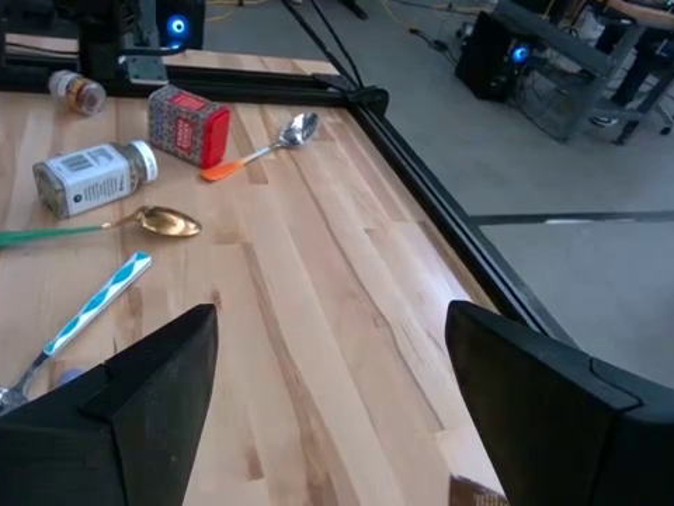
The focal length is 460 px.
Need depth of the spoon at (299, 128) from the camera. [mm] ~602 millimeters
Need depth of the small bottle at (79, 92) from the camera. [mm] ~548 millimeters
I'm curious how wide the small bottle at (79, 92) is. [mm] ~41 millimeters
